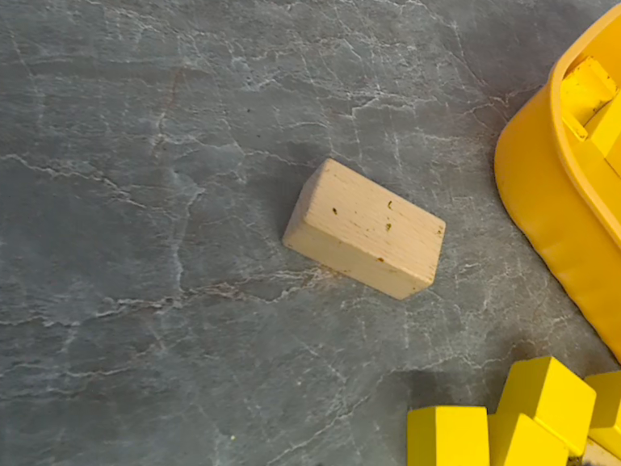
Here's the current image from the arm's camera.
How far does the camera sit from the spot at pixel 371,204 (centimeters)? Reply in plain English.
=> The distance between the camera and the spot at pixel 371,204 comes out to 22.4 centimeters.
quick q: the spot at pixel 267,182 under 10 centimeters from the cam? Yes or no?
=> No
Can you measure the spot at pixel 438,67 to the spot at pixel 338,304 (centimeters)? Reply in plain English.
=> Straight-line distance, the spot at pixel 438,67 to the spot at pixel 338,304: 14.3 centimeters.
Now determine: the spot at pixel 383,68 or the spot at pixel 193,163, which is farther from the camera? Reply in plain English.
=> Comparing the spot at pixel 193,163 and the spot at pixel 383,68, the more distant object is the spot at pixel 383,68.
How far is the spot at pixel 193,163 away from the spot at pixel 383,68 (centimeters)? Reply in plain English.
=> The 3D distance between the spot at pixel 193,163 and the spot at pixel 383,68 comes to 11.1 centimeters.
Roughly how much farther back than the spot at pixel 338,304 is the spot at pixel 438,67 (centimeters)? Reply in plain English.
=> The distance from the camera to the spot at pixel 438,67 exceeds that to the spot at pixel 338,304 by 5.8 centimeters.
